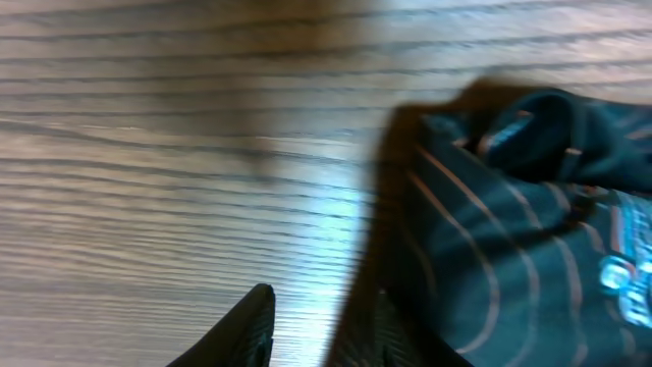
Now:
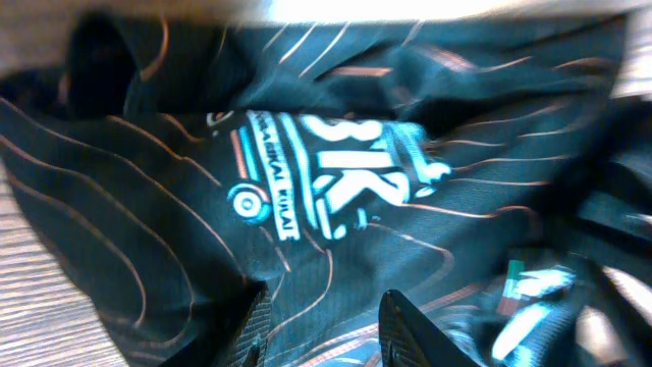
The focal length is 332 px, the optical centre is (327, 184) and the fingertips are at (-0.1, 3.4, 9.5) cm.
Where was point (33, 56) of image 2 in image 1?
[420, 96]
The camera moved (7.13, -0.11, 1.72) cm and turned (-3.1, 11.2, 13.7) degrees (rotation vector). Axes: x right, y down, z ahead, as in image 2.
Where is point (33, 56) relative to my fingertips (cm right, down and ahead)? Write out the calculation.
Same point in image 1: (420, 96)
Lens distortion: small
Without the rotation = (420, 96) rotated by (3.1, -11.2, -13.7) degrees = (329, 68)
Shift in x = 329 − 33 = 296 px
Pixels from centre = 329 − 327 = 2 px
Depth = (focal length × move right − pixels from centre × move ahead) ÷ shift = (332 × 7.13 − 2 × 1.72) ÷ 296 = (2367.16 − 3.44) ÷ 296 = 2363.72 ÷ 296 = 8.0 cm
Right of the camera = (x − centre x) × depth ÷ focal length = (33 − 327) × 8.0 ÷ 332 = -7.1 cm
Down from the camera = (y − centre y) × depth ÷ focal length = (56 − 184) × 8.0 ÷ 332 = -3.1 cm
From the fingertips = (right, down, depth) − fingertips = (-7.1, -3.1, 8.0) − (-0.1, 3.4, 9.5) = (-7.0, -6.5, -1.5) cm
Is that point where the fingertips would close? no
